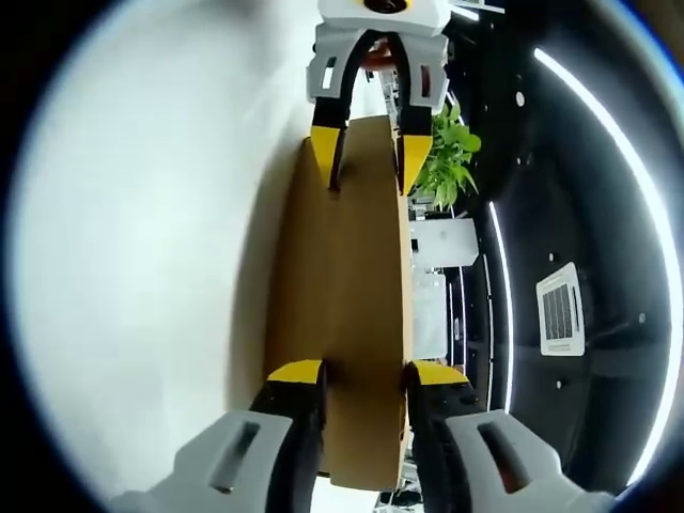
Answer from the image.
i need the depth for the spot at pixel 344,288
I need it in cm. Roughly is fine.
Estimated at 13 centimeters.
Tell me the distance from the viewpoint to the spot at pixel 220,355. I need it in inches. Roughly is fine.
Roughly 4 inches from the viewpoint.
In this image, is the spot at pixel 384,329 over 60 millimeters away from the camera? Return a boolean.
true
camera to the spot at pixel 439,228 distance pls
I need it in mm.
Close to 5263 millimeters.
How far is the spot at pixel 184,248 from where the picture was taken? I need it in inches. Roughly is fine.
It's about 3 inches away.
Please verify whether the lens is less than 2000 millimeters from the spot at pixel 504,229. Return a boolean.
false
